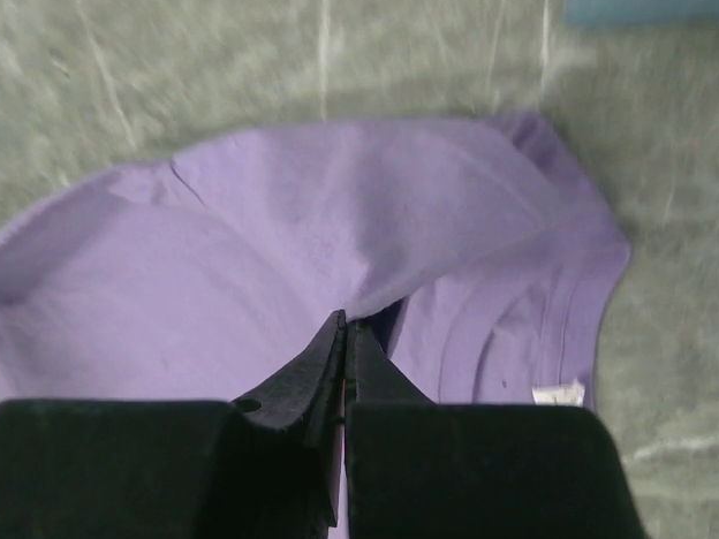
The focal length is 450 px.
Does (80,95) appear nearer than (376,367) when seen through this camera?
No

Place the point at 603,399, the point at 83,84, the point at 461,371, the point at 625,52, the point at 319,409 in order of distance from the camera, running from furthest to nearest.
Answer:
the point at 83,84 > the point at 461,371 > the point at 603,399 > the point at 625,52 > the point at 319,409

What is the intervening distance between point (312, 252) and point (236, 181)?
0.232ft

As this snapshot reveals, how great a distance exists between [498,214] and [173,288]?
0.258 m

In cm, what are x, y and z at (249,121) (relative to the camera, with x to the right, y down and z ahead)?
(-6.9, -9.3, 28.5)

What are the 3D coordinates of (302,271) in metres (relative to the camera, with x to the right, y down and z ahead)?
(-0.035, 0.001, 0.278)

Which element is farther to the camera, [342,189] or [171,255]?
[171,255]

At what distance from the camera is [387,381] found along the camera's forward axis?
0.289 feet

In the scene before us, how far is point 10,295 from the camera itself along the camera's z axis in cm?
44.2

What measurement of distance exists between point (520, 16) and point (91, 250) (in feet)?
1.194

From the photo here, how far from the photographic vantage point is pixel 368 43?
9.39 inches

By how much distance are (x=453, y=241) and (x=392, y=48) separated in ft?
0.348

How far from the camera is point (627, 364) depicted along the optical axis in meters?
0.219

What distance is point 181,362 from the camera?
0.377 m

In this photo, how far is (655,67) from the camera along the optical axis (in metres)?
0.186

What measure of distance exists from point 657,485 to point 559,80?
0.206m

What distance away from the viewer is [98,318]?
411 mm

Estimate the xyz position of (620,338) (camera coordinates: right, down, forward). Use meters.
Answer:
(0.127, 0.033, 0.218)

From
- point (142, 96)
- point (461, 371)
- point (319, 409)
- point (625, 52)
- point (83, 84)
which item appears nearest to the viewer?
point (319, 409)

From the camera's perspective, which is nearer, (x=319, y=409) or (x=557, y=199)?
(x=319, y=409)

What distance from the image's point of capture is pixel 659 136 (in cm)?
19.1

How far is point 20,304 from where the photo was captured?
1.469 feet

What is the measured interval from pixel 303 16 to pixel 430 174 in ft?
0.389
